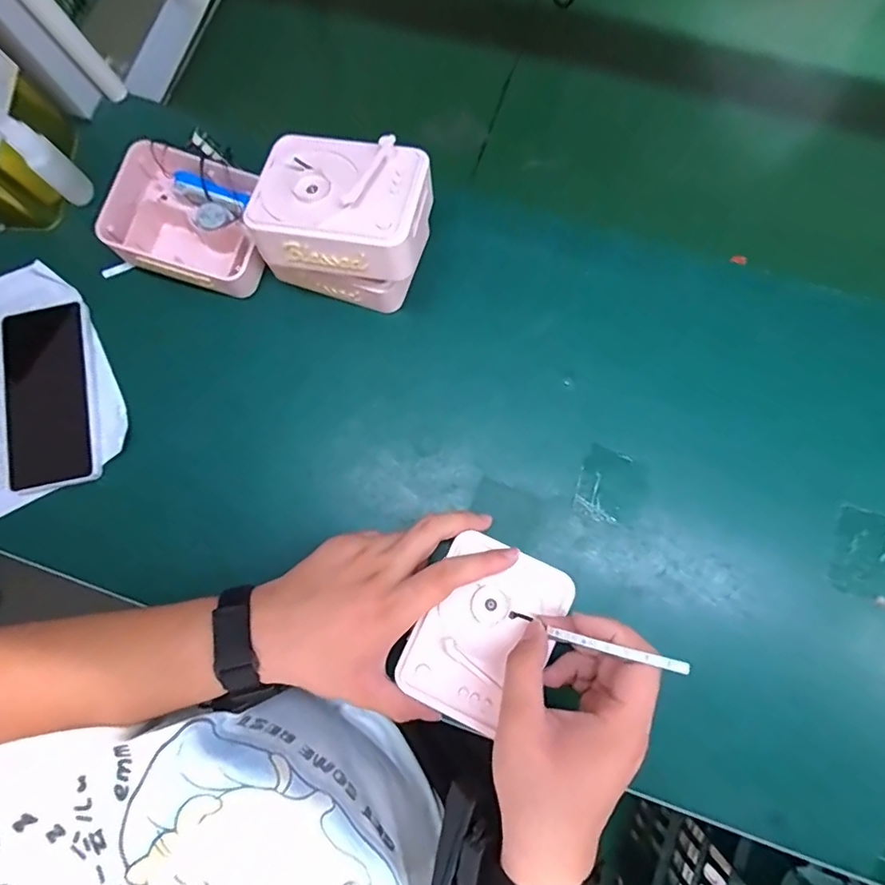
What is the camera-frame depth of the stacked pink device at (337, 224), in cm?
42.6
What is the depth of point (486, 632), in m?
0.365
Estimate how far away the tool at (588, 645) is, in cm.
33.6
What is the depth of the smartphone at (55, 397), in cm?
45.2
